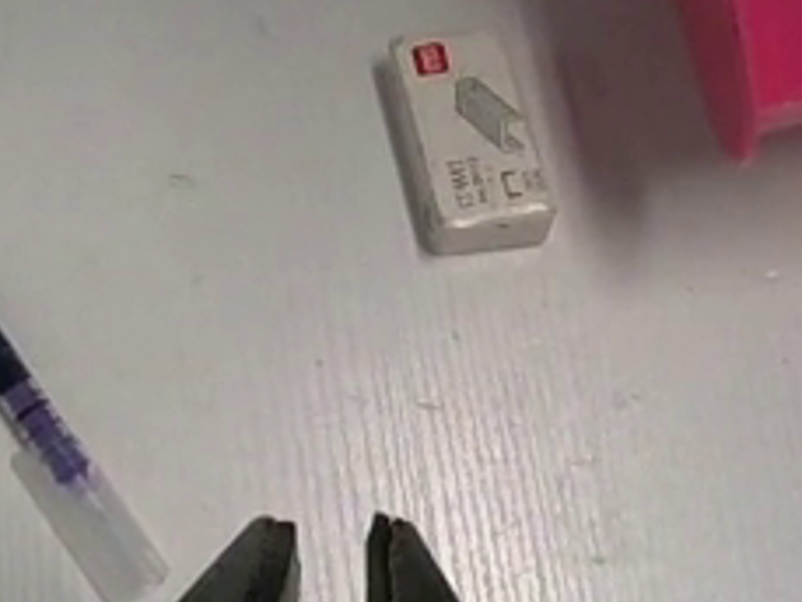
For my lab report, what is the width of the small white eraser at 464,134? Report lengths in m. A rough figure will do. ~0.03 meters
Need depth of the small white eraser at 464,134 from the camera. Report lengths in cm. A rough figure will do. ~34 centimeters
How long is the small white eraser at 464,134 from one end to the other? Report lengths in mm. ~56 millimeters
